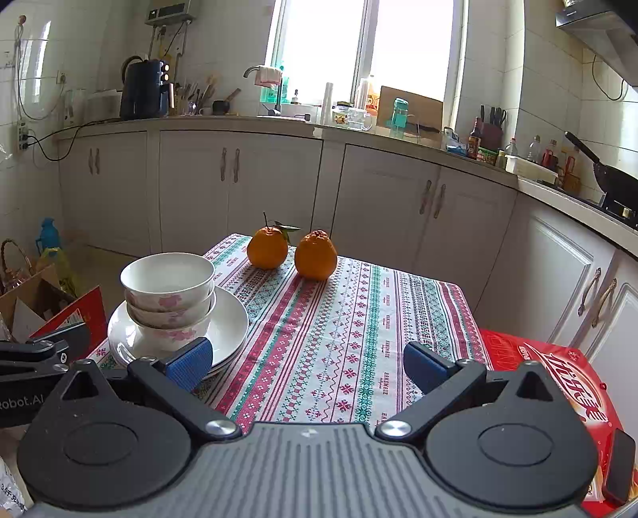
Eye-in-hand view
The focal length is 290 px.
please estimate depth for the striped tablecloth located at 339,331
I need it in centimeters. I'd estimate 44.4 cm.
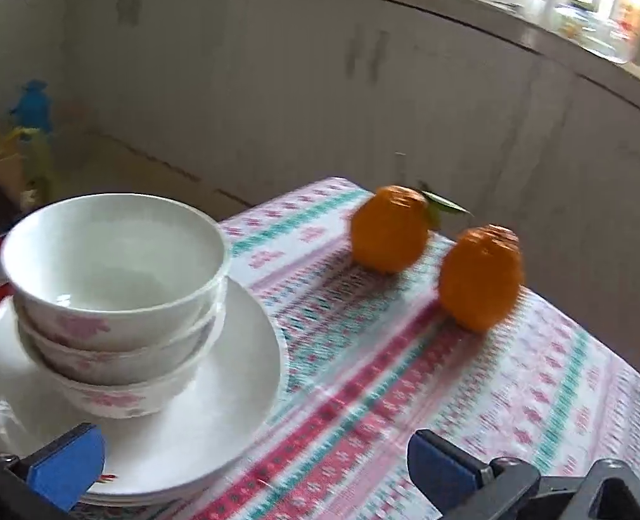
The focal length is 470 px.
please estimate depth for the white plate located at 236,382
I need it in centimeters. I'd estimate 27.2 cm.
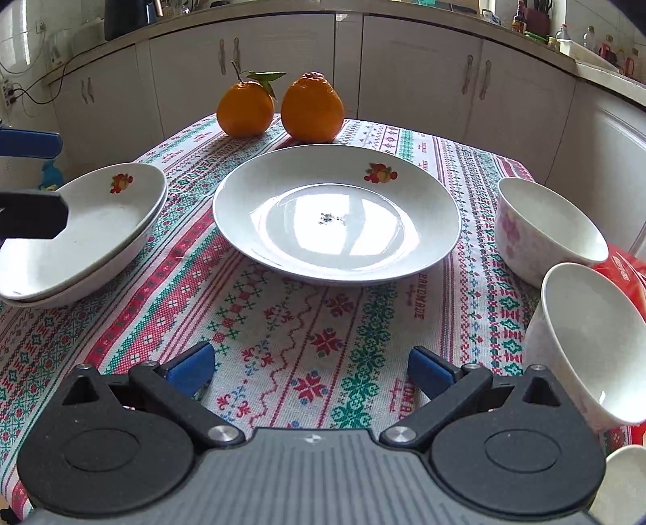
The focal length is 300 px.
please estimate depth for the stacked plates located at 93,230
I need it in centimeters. I'd estimate 21.6 cm.
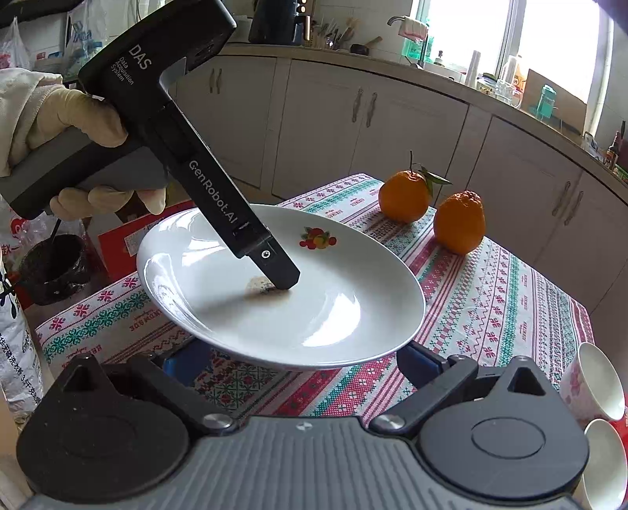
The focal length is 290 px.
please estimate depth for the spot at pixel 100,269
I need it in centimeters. I'd estimate 71.4 cm.
